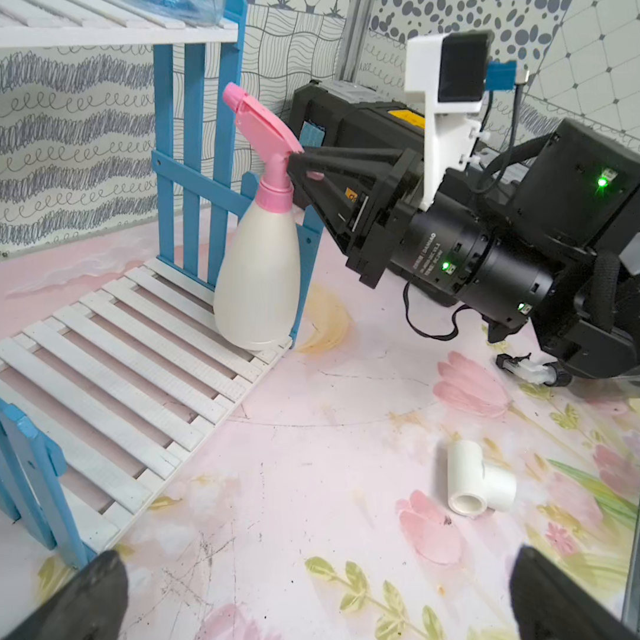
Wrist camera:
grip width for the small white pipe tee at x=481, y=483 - 6.4cm.
